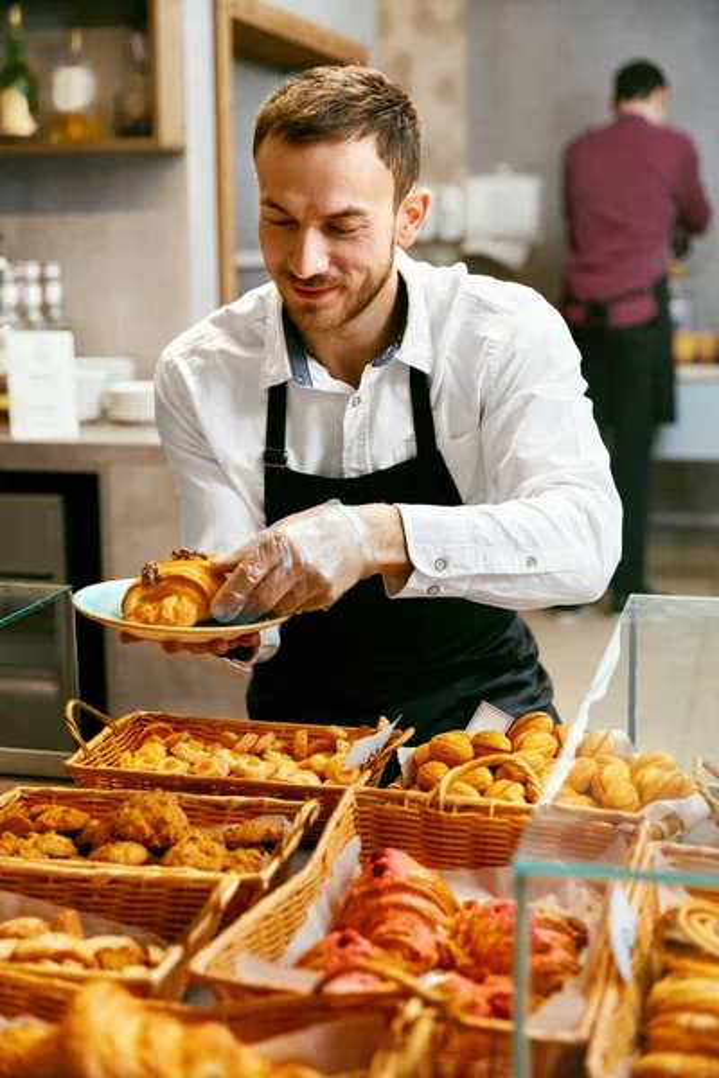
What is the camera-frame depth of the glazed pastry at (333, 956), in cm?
114.6
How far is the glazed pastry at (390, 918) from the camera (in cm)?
121.5
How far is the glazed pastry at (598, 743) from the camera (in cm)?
136.9
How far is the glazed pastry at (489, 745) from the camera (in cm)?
157.0
